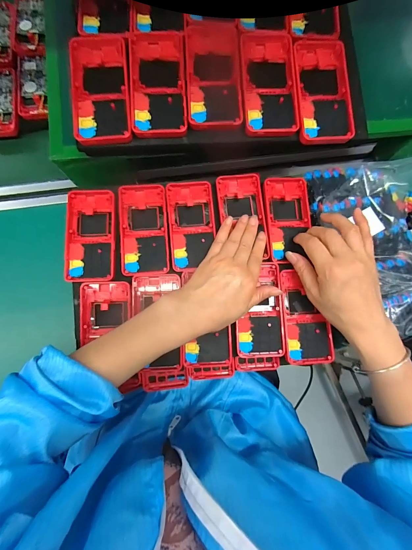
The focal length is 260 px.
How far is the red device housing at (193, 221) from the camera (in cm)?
36.3
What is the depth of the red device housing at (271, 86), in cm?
31.0
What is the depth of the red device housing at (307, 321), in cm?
35.0
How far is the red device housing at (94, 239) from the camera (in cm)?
34.9
